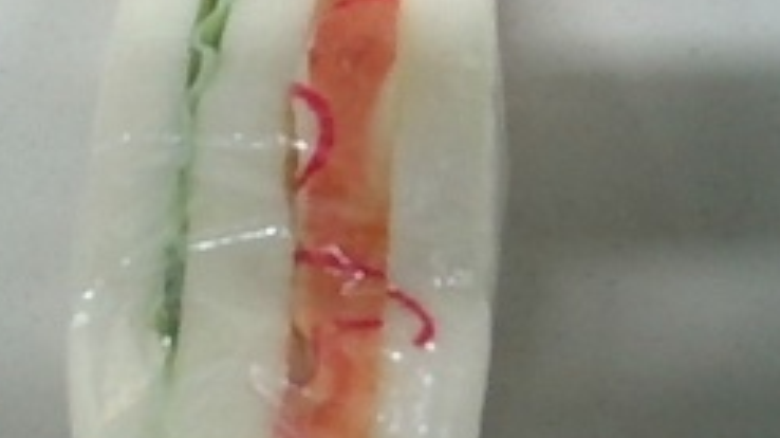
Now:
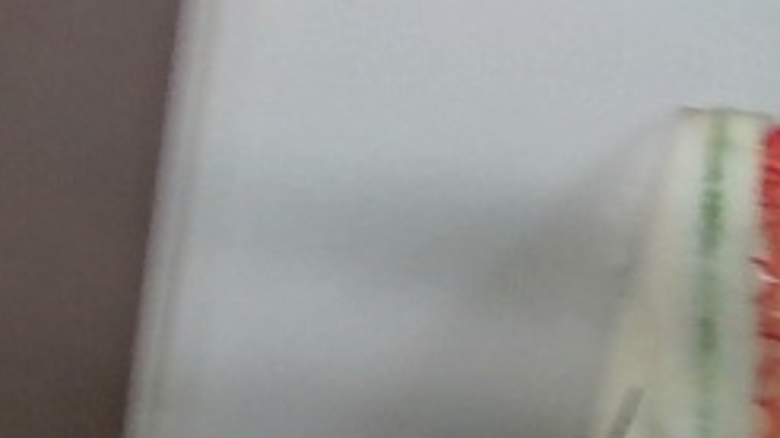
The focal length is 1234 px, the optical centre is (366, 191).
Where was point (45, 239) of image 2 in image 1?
out of view
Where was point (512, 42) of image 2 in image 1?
out of view
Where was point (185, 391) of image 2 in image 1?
out of view
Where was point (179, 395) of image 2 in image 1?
out of view
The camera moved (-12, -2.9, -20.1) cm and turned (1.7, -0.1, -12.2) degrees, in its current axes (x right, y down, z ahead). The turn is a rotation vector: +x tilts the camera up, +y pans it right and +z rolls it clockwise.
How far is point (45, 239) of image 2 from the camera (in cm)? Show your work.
Match in image 1: out of view, so can't triangulate
Estimated depth ≈ 43.4 cm
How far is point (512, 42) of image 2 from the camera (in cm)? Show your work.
Match in image 1: out of view, so can't triangulate
Estimated depth ≈ 39.6 cm
